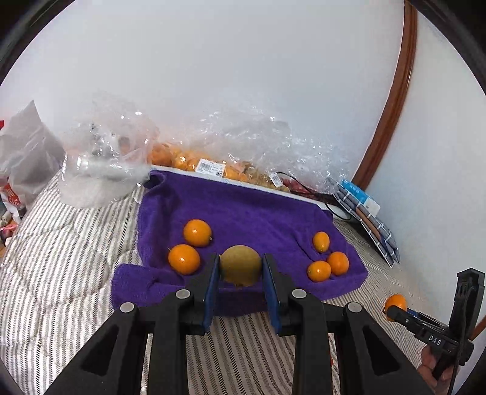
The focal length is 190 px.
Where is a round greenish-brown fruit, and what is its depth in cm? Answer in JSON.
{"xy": [241, 264], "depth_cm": 10.9}
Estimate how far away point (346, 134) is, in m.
0.560
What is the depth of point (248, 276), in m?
0.110
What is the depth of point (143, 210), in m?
0.199
